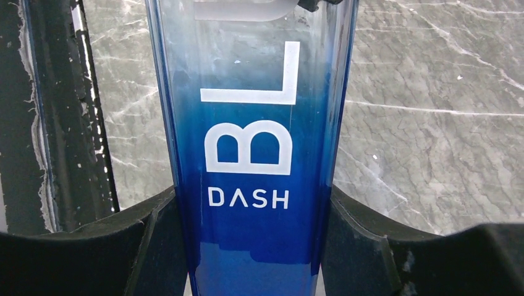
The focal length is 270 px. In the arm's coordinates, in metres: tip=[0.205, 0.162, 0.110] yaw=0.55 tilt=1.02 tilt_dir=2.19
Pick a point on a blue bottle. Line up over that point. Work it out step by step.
Blue bottle: at (253, 154)
Spot straight below the gripper: (256, 180)
Gap right in the picture: about 0.008 m
Gap up in the picture: about 0.008 m
Picture right, in the arm's axes = (cos(yaw), sin(yaw)) = (cos(0.55), sin(0.55)) = (0.853, 0.523)
Picture up, in the arm's axes = (-sin(yaw), cos(yaw)) = (-0.523, 0.853)
Move = gap right * picture right + gap up * picture up = 0.008 * (0.853, 0.523) + 0.008 * (-0.523, 0.853) = (0.003, 0.011) m
New position = tip + move = (0.205, 0.162) + (0.003, 0.011) = (0.208, 0.173) m
Distance to move = sqrt(0.003^2 + 0.011^2) = 0.011 m
Lined up to begin with (within 0.02 m)? 0.011 < 0.02, so yes
